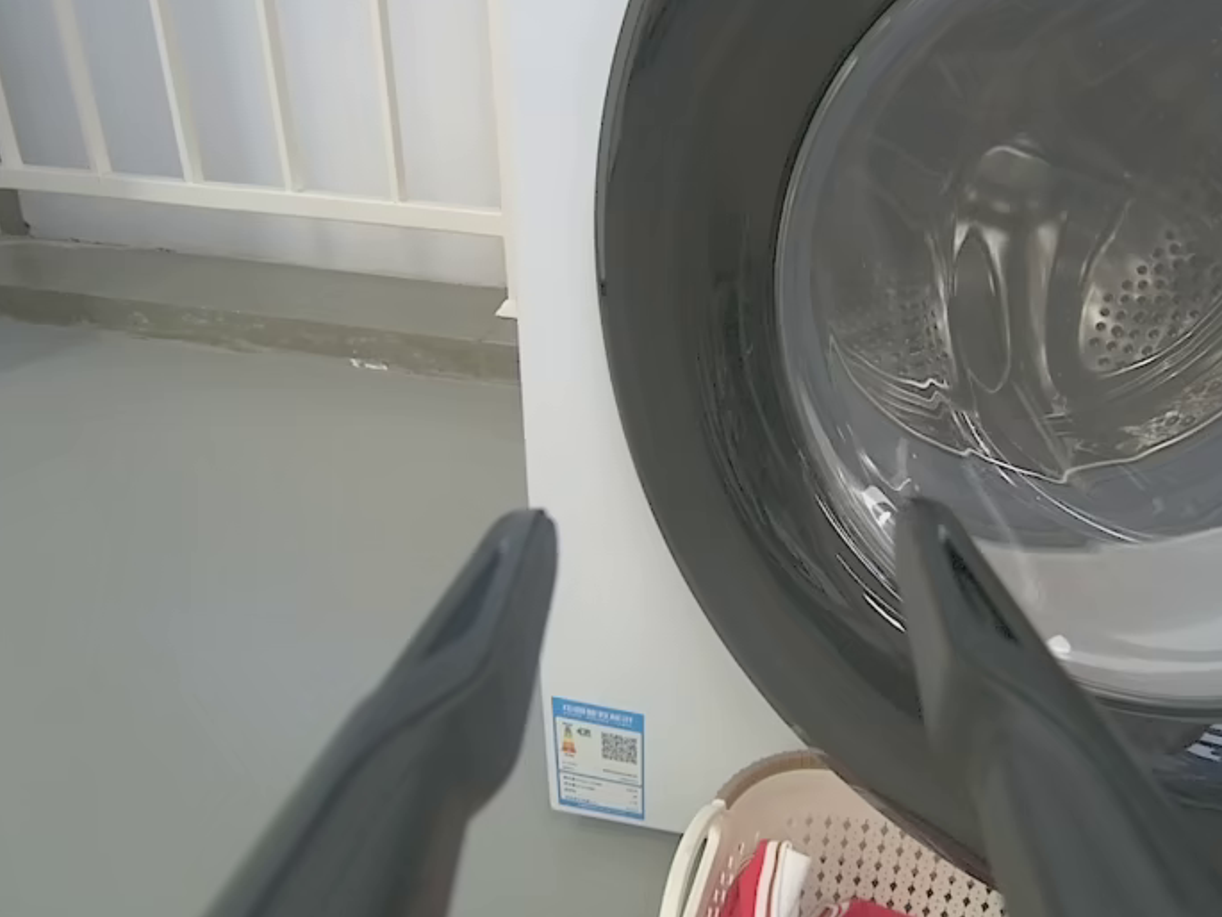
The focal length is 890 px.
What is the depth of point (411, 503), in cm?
100.3
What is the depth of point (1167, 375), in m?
0.461
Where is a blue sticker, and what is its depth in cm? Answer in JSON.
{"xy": [598, 732], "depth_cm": 58.9}
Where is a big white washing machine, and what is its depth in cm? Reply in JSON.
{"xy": [1192, 148], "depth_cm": 41.0}
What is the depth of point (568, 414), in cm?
48.4
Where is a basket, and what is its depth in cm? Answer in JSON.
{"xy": [789, 803], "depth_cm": 55.0}
